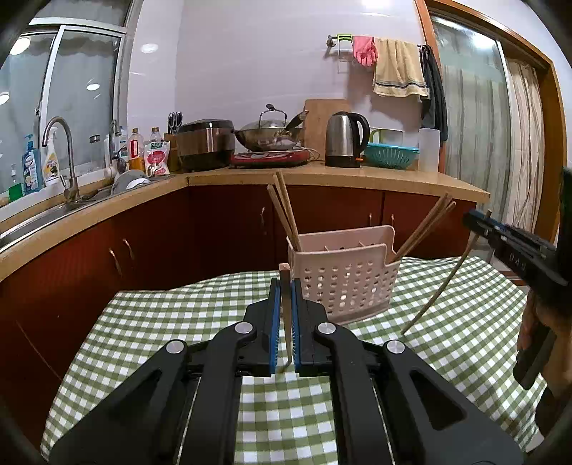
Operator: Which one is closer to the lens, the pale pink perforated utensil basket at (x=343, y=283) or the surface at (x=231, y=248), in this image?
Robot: The pale pink perforated utensil basket at (x=343, y=283)
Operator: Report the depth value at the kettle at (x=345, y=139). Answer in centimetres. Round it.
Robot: Around 80 cm
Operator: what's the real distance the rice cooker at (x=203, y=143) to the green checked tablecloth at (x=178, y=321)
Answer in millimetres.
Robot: Around 782 mm
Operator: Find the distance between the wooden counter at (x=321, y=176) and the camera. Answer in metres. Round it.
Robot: Around 0.67 m
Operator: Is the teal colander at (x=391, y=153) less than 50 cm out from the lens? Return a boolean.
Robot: False
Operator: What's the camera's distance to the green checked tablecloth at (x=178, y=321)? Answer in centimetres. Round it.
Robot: Around 35 cm
